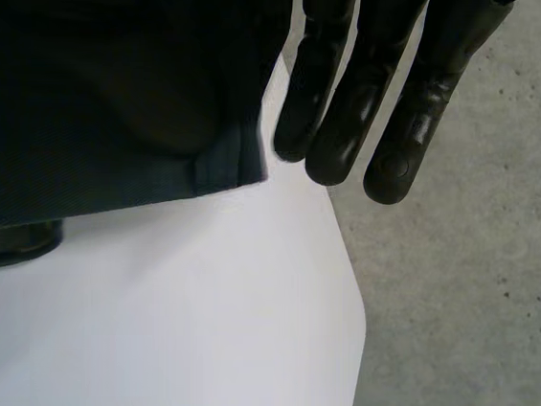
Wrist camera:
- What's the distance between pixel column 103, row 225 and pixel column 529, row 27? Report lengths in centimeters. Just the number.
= 52.6
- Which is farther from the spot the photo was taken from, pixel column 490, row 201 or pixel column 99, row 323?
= pixel column 490, row 201
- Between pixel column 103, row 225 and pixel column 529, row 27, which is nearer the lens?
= pixel column 103, row 225
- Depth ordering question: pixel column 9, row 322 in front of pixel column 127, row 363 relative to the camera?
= yes
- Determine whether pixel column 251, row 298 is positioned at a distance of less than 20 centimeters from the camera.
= no
